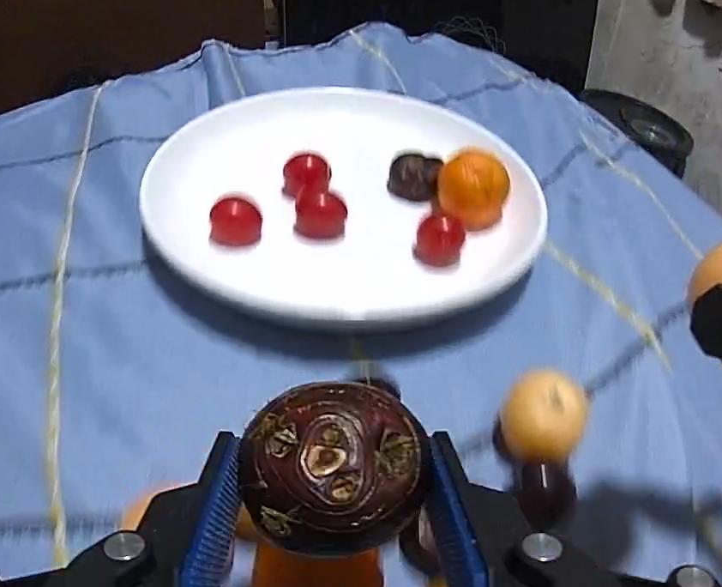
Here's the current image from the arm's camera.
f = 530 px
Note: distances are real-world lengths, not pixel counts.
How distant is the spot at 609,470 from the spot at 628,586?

Roughly 18cm.

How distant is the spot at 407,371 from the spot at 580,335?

Roughly 11cm.

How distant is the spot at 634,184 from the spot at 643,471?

Roughly 28cm.

